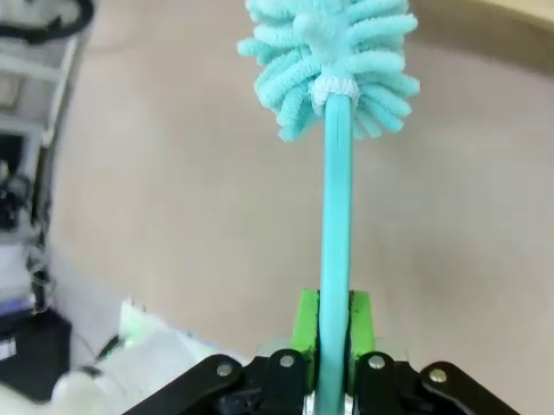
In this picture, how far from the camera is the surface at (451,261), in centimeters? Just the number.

39.1

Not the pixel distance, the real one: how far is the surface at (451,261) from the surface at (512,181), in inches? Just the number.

4.0

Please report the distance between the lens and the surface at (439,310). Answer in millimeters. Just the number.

399

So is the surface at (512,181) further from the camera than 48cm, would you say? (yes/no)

no

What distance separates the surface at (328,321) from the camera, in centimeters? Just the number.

13.4

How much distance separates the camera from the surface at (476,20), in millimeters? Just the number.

359

